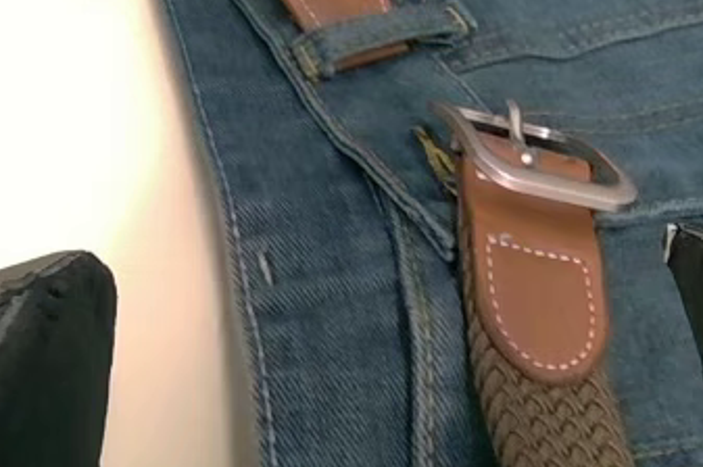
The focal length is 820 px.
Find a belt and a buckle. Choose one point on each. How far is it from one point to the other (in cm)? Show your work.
Belt: at (530, 184), depth ≈ 16.7 cm
Buckle: at (610, 190), depth ≈ 17.3 cm
Offset in the image plane ≈ 1.8 cm
Depth offset = 17.3 - 16.7 = 0.6 cm
Distance = √(offset in the image plane² + depth offset²) = √(1.8² + 0.6²) = 1.9 cm
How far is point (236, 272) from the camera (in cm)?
17.5
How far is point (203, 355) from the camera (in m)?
0.177
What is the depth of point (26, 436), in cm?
6.9
